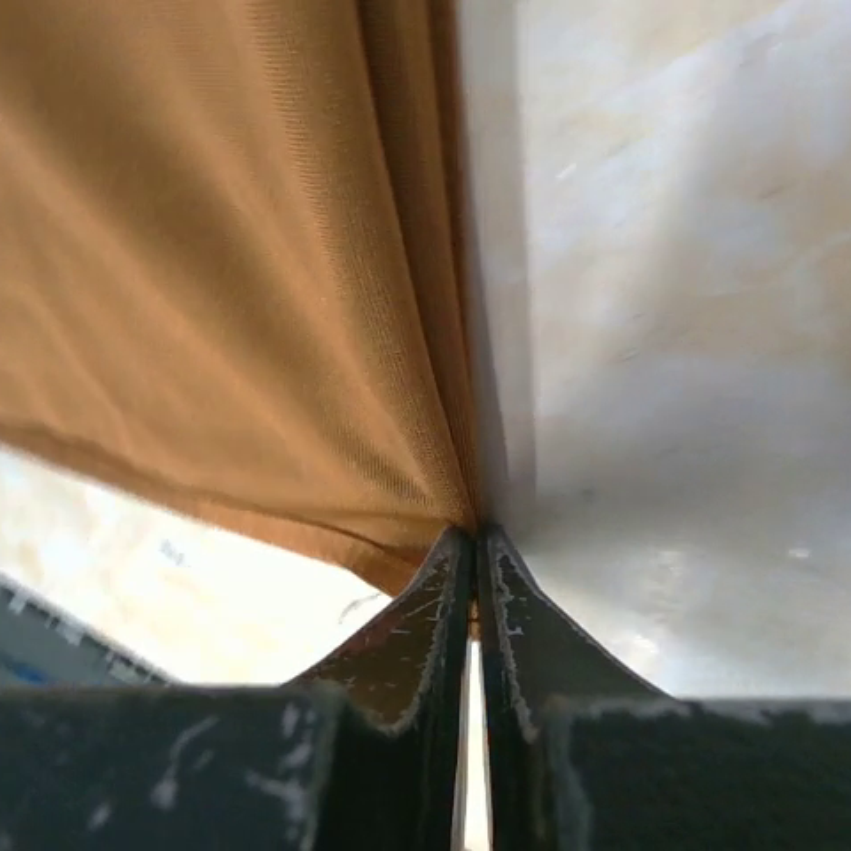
[request] Still short of the cloth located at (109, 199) after the jaws advance 3in straight ahead?
[reply] no
[request] Based on this wrist cam shot, is the cloth left of where the TCP is now?
[reply] yes
